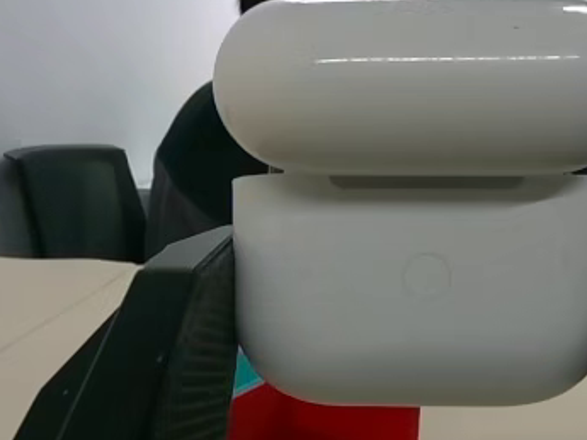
Question: If you measured from the camera, would point (300, 247) or point (160, 369) be closer? Reply in plain English.
Answer: Of the two, point (300, 247) and point (160, 369), the one nearest the camera is point (160, 369).

Question: What's the range from the camera to point (427, 34) (meters)? Reply in plain English.
Answer: In this image, the depth of point (427, 34) is roughly 0.076 m.

Question: Estimate the camera's range to point (569, 104). Give it in meters. Reply in plain English.
Answer: Measured from the camera, point (569, 104) is 0.073 m away.

Question: Point (574, 335): less than 0.05 m from camera?
Answer: No

Question: distance from camera to point (417, 135) (meters)? Reply in plain English.
Answer: From where the picture was taken, point (417, 135) is about 0.078 m away.

Question: At what distance from the camera does point (543, 169) appear (meters)? Reply in plain English.
Answer: The distance from the camera to point (543, 169) comes out to 0.079 m.

